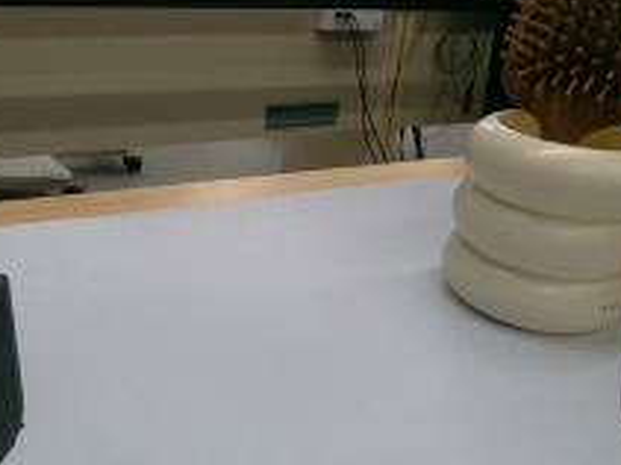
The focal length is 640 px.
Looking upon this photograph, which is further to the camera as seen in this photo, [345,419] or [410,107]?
[410,107]

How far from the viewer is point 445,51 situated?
181.2cm

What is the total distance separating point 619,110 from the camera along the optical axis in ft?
1.13

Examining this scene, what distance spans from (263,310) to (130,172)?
1.93 m

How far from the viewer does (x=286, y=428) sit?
259 mm

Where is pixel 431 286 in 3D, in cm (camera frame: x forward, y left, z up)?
(38.4, -7.0, -3.2)

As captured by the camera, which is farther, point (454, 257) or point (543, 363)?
point (454, 257)

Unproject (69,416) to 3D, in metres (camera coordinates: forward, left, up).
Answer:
(0.250, 0.099, -0.075)

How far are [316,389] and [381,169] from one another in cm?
38.3

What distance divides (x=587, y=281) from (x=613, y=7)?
0.14m

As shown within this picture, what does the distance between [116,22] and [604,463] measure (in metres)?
1.35

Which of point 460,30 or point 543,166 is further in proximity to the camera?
point 460,30

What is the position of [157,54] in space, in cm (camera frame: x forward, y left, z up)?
(144.8, 35.1, 40.6)

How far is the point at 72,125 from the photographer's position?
4.648ft

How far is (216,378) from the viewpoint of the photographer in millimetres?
285

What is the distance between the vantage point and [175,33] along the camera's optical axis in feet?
4.75

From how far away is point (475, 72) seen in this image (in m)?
1.90

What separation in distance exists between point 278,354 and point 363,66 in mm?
1495

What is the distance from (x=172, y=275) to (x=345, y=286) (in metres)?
0.10

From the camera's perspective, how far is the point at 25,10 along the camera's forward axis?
1272mm

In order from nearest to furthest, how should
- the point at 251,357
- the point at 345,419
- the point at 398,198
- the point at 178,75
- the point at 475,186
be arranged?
the point at 345,419
the point at 251,357
the point at 475,186
the point at 398,198
the point at 178,75

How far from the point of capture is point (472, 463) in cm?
25.3

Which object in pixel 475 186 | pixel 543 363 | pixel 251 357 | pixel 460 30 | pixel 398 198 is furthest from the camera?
pixel 460 30
